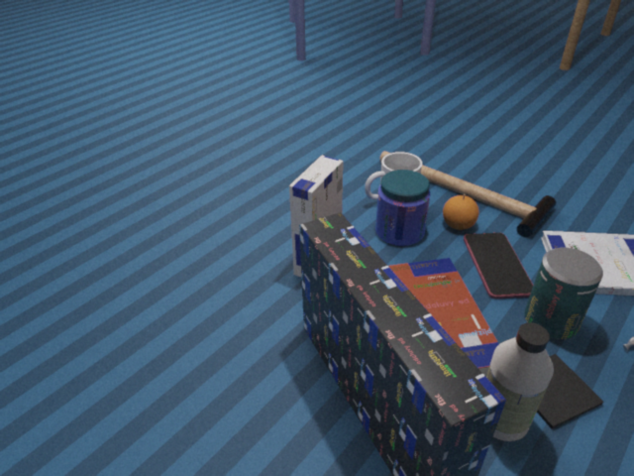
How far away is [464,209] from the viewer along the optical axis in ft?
2.88

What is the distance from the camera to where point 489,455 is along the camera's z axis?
1.938 ft

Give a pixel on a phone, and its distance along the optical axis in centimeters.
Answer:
[498, 266], 82.7 centimeters

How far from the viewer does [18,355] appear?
710 millimetres

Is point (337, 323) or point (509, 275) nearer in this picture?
point (337, 323)

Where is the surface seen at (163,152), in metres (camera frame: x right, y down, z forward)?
(-0.336, -0.188, 1.142)

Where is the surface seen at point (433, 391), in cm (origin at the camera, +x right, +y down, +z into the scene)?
(9.8, 12.9, 44.0)

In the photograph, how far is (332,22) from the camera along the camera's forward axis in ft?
6.08

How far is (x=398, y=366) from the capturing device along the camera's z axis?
1.560 ft

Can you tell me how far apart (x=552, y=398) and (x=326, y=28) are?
4.939ft

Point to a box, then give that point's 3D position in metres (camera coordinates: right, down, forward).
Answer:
(393,358), at (0.071, 0.111, 0.481)

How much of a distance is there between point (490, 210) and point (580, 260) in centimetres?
28.7

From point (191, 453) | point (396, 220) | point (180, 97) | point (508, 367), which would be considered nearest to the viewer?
point (508, 367)

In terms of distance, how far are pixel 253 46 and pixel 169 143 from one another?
65.1 centimetres

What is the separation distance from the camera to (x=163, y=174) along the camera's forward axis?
107.1 cm

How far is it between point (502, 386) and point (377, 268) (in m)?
0.18

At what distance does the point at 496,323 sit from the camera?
744 mm

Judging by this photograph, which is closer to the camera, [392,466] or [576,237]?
[392,466]

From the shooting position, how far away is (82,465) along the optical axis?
1.928ft
